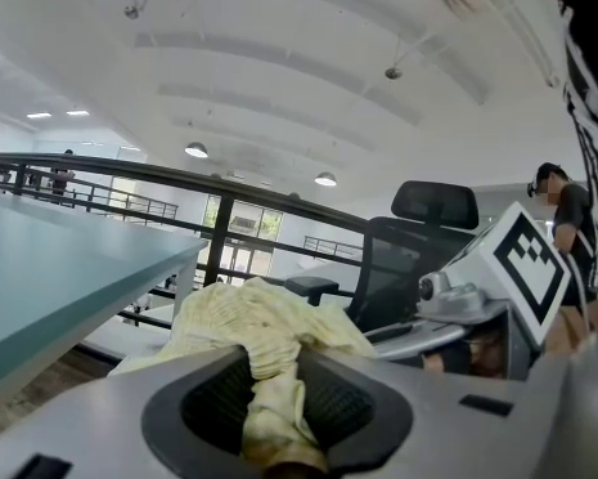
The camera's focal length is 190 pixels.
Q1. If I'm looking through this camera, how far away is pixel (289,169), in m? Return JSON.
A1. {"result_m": 6.363}

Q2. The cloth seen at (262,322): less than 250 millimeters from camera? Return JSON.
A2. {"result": true}

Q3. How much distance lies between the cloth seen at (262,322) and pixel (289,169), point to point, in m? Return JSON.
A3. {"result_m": 6.716}

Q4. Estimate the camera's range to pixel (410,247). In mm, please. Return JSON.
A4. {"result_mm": 765}

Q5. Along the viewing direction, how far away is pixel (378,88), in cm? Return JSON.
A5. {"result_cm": 279.9}

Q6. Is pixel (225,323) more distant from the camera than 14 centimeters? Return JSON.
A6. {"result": false}

